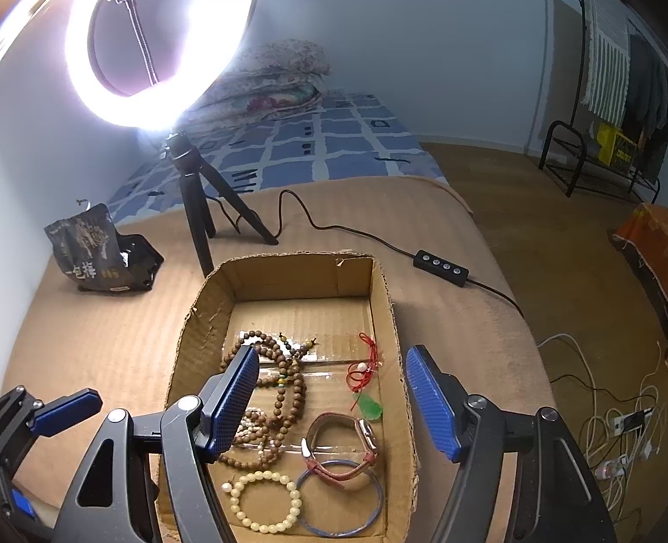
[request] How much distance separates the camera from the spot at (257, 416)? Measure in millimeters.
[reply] Its depth is about 200 mm.
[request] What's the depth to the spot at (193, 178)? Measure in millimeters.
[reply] About 258 mm.
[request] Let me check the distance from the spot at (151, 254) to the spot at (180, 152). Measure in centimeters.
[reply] approx 18.1 cm
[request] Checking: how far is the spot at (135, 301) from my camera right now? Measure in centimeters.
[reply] Depth: 31.6 cm.
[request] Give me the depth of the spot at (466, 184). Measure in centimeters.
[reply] Approximately 110.2 cm.
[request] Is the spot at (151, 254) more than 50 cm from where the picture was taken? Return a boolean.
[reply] False
